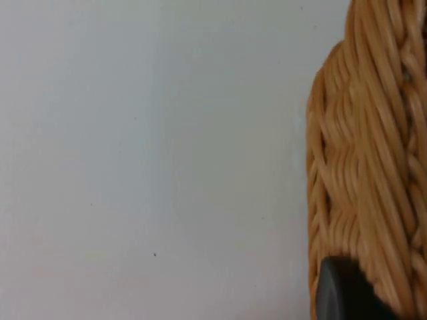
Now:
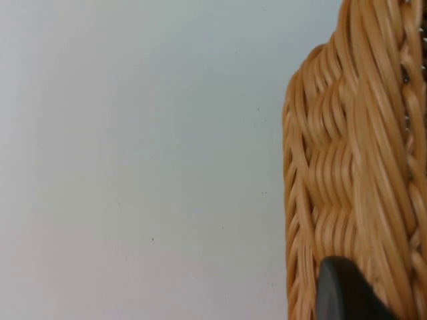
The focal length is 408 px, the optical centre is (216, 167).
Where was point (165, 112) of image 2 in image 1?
[147, 30]
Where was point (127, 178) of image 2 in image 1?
[96, 153]
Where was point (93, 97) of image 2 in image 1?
[17, 16]
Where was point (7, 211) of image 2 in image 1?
out of view
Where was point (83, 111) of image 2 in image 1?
[2, 42]
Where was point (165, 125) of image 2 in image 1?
[150, 54]
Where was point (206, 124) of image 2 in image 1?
[218, 44]
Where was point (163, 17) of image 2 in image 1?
out of view
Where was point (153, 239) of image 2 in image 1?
[152, 249]
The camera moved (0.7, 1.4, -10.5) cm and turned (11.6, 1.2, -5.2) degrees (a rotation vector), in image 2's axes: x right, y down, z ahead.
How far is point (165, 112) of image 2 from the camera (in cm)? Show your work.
Match in image 1: (147, 30)
Lens distortion: small
Without the rotation = (147, 30) rotated by (-11.6, -1.2, 5.2) degrees = (150, 111)
Parallax in x = 150 - 165 = -15 px
Pixels from centre = 150 - 216 = -66 px
Depth = (focal length × move right - pixels from centre × move ahead) / parallax = (408 × 0.7 - (-66) × (-10.5)) / (-15) = (285.6 - 693) / (-15) = -407.4 / (-15) = 27.2 cm
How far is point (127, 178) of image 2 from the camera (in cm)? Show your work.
Match in image 1: (96, 153)
Lens distortion: small
Without the rotation = (96, 153) rotated by (-11.6, -1.2, 5.2) degrees = (83, 225)
Parallax in y = 225 - 178 = 47 px
Pixels from centre = 225 - 167 = 58 px
Depth = (focal length × move down - pixels from centre × move ahead) / parallax = (408 × 1.4 - 58 × (-10.5)) / 47 = (571.2 - (-609)) / 47 = 1180.2 / 47 = 25.1 cm
